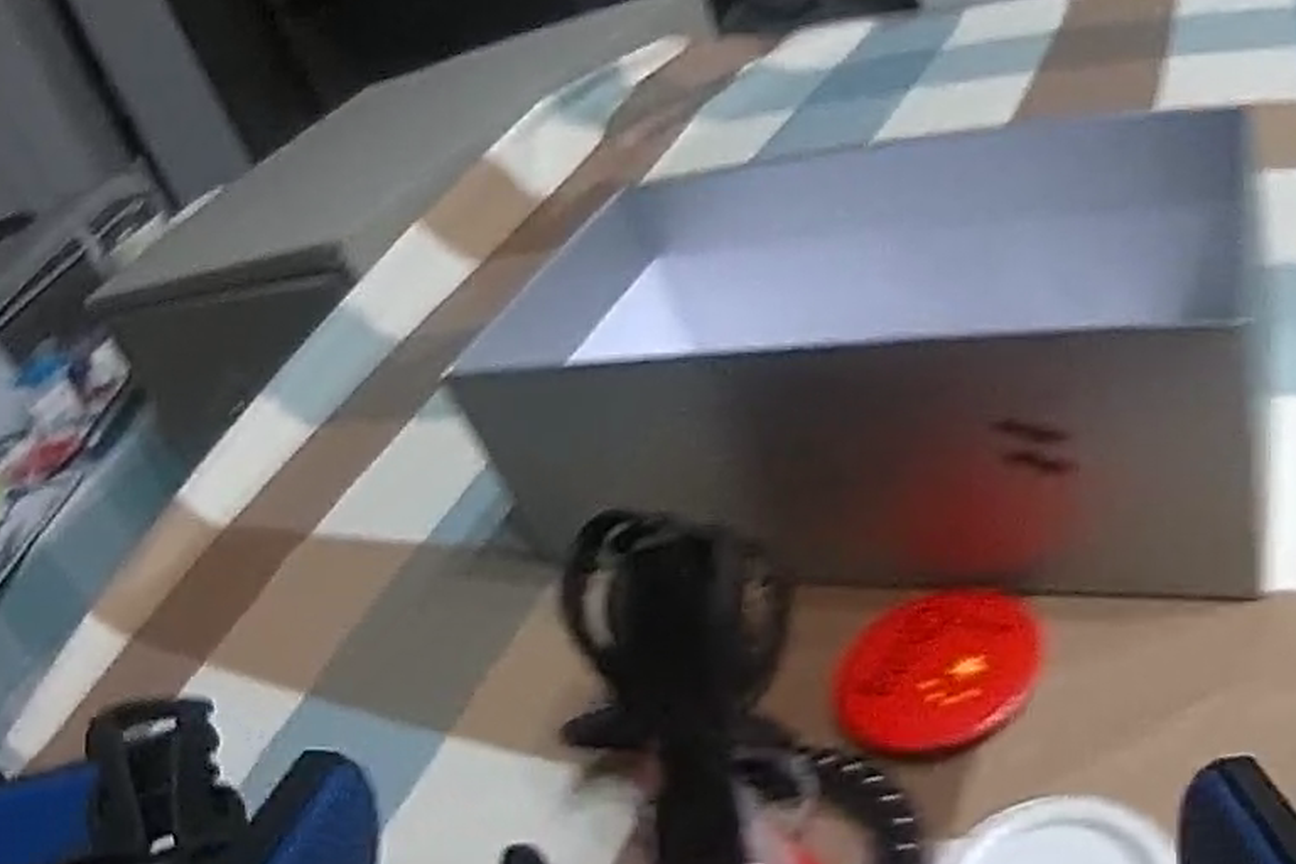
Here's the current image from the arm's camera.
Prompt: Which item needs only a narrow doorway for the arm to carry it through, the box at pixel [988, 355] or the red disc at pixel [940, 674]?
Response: the red disc

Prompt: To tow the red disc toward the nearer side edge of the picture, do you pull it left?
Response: no

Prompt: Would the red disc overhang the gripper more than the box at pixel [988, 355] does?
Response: no

